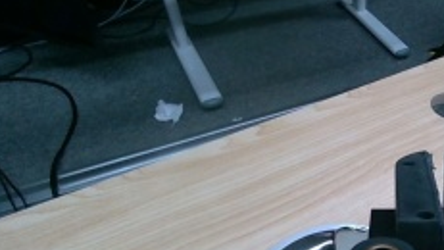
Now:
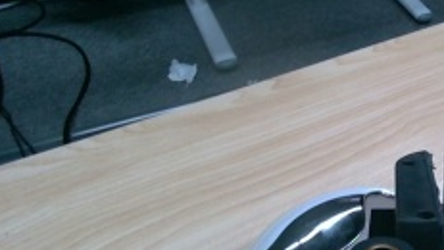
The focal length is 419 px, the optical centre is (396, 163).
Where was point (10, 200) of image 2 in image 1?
[21, 245]
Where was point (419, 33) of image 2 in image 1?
[389, 79]
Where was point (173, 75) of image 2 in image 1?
[160, 116]
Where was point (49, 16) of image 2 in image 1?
[35, 61]
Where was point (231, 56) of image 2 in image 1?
[216, 95]
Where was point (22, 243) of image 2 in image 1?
out of view
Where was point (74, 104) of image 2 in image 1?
[60, 146]
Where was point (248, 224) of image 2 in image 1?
out of view
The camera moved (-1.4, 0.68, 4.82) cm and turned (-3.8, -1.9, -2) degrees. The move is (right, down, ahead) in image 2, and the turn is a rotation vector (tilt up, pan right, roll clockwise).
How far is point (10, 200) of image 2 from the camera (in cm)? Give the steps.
Same point in image 1: (21, 245)
Lens distortion: small
Without the rotation = (21, 245) rotated by (3.8, 1.9, 2) degrees = (47, 202)
Parallax in x = 47 − 10 = 37 px
Pixels from centre = 47 − 396 = -349 px
Depth = (focal length × move right − pixels from centre × move ahead) ÷ parallax = (419 × (-1.4) − (-349) × 4.82) ÷ 37 = (-586.6 − (-1682.18)) ÷ 37 = 1095.58 ÷ 37 = 29.6 cm
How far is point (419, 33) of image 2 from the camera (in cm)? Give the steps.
Same point in image 1: (389, 79)
Lens distortion: small
Without the rotation = (389, 79) rotated by (3.8, 1.9, 2) degrees = (406, 50)
Parallax in y = 50 − 33 = 17 px
Pixels from centre = 50 − 163 = -113 px
Depth = (focal length × move down − pixels from centre × move ahead) ÷ parallax = (419 × 0.68 − (-113) × 4.82) ÷ 17 = (284.92 − (-544.66)) ÷ 17 = 829.58 ÷ 17 = 48.8 cm
